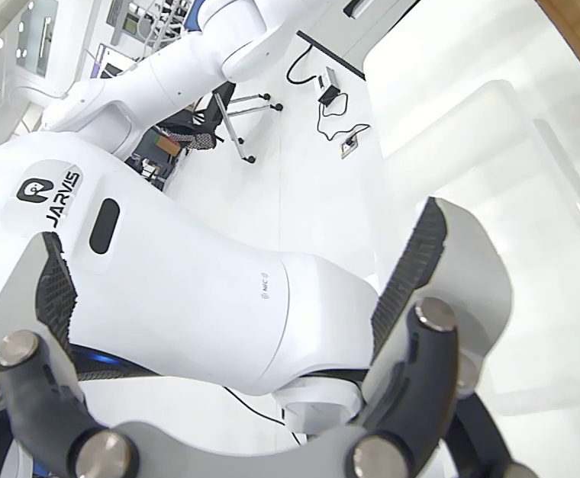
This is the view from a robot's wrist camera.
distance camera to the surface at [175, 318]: 16.5 in
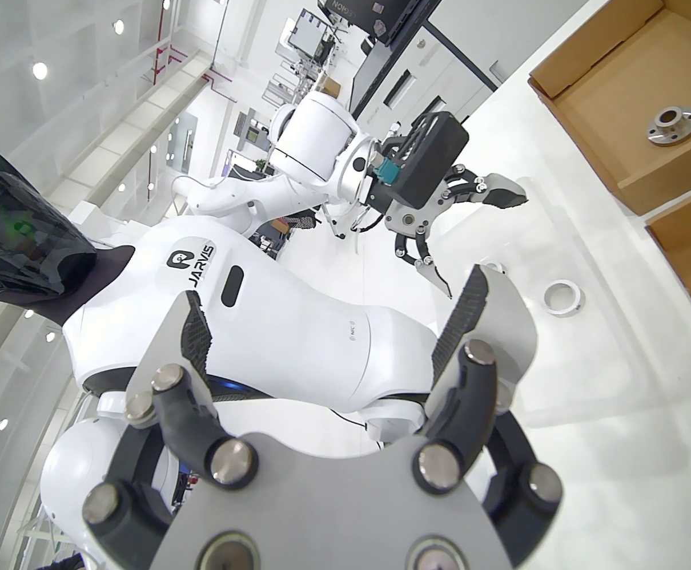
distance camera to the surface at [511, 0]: 25.1 in
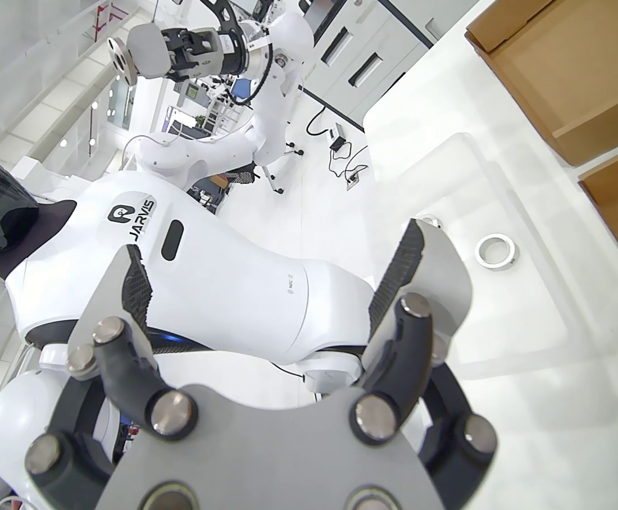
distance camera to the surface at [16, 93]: 128.2 in
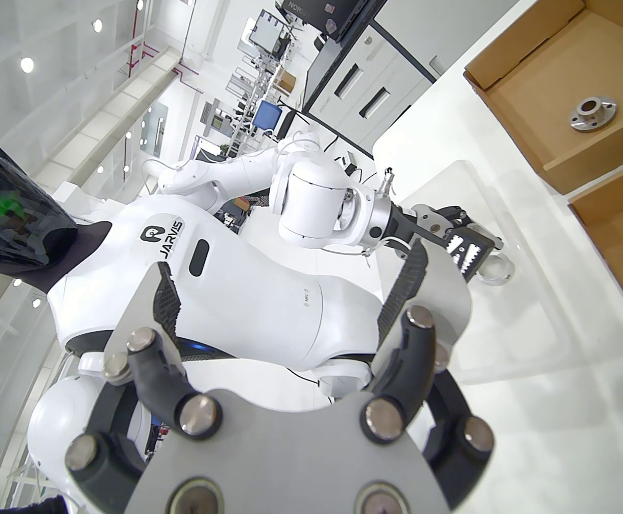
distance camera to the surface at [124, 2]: 151.2 in
